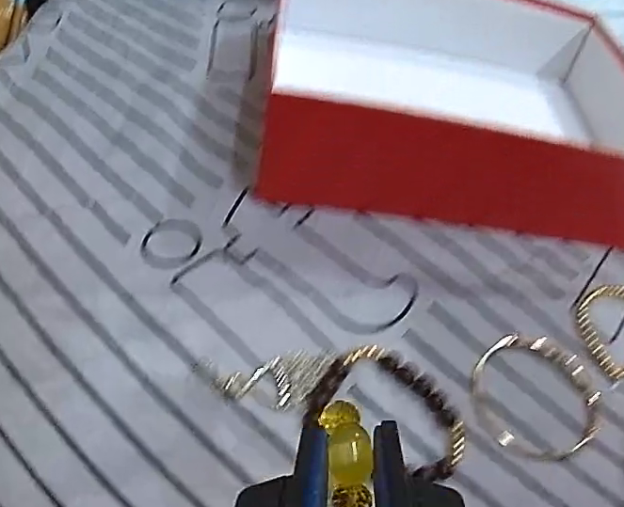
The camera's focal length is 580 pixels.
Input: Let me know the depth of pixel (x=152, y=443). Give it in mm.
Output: approximately 196 millimeters
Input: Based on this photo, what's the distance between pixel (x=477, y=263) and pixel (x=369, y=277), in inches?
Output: approximately 2.3 inches
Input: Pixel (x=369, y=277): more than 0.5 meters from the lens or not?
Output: no
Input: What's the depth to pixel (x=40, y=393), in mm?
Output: approximately 198 millimeters
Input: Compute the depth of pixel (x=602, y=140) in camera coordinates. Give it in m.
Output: approximately 0.356 meters
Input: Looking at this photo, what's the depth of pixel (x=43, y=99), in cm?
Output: approximately 30.5 centimeters
